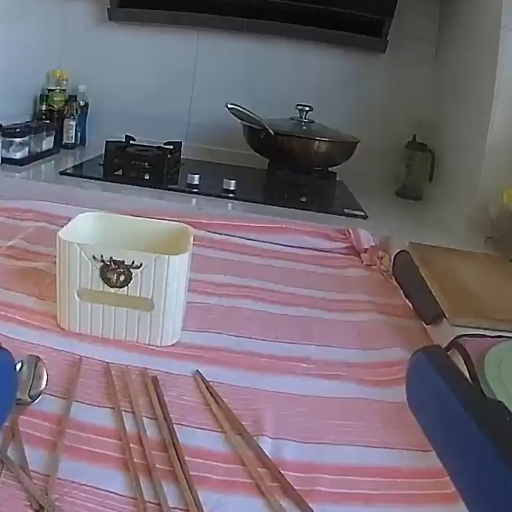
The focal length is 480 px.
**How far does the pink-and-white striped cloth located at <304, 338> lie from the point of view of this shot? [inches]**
Close to 24.5 in.

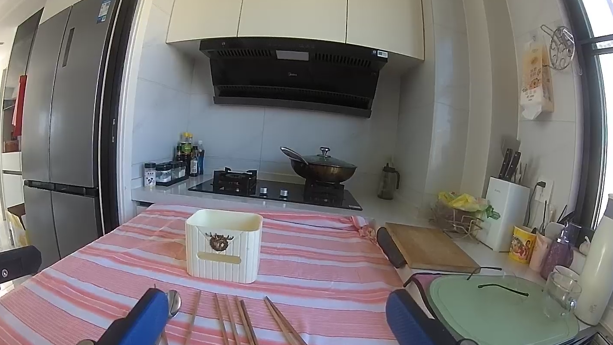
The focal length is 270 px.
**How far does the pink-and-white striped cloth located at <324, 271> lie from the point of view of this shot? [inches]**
Close to 25.3 in.

